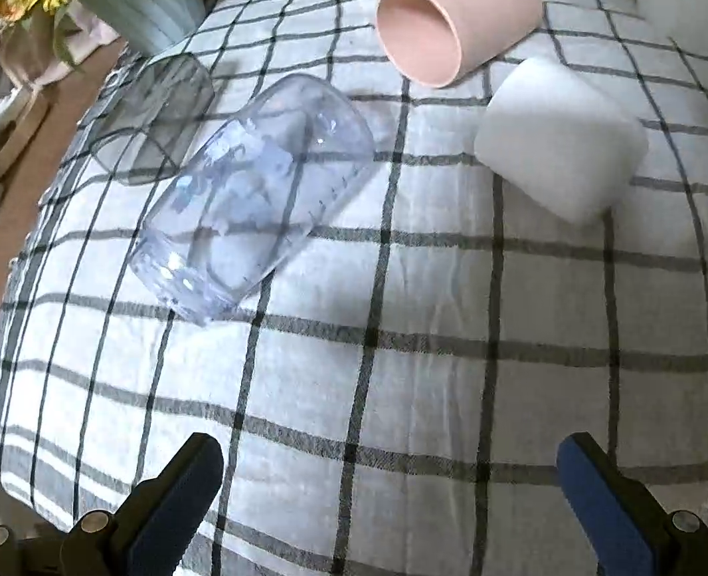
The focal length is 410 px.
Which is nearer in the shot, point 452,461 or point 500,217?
point 452,461

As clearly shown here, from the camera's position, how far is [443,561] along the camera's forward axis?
0.138 m

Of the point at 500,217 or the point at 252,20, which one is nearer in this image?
the point at 500,217

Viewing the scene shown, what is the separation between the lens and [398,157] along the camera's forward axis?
0.224 metres

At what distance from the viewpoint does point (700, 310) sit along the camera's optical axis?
148 mm

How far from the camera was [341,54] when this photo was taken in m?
0.282

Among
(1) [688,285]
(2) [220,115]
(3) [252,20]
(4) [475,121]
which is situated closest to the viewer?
(1) [688,285]

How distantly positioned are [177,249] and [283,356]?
0.071 meters

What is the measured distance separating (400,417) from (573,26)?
1.065 feet

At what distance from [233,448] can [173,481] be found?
106mm

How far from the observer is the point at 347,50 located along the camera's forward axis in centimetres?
28.3

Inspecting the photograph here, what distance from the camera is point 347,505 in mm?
157

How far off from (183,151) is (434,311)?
0.219 meters

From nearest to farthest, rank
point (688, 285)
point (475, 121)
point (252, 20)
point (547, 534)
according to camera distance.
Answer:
point (547, 534), point (688, 285), point (475, 121), point (252, 20)

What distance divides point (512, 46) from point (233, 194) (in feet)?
0.760

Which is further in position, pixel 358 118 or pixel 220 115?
pixel 220 115

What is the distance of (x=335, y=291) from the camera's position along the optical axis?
20.0 centimetres

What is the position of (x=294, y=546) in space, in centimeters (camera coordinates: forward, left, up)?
(15.4, 2.9, -11.4)

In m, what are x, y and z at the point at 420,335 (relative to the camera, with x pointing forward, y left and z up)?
(0.180, -0.029, -0.021)

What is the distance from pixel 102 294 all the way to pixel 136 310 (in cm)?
4.2

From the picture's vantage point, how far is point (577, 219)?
0.168 meters

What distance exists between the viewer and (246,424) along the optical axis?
18.4 cm

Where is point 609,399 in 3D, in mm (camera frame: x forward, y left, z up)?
(147, -110, -47)
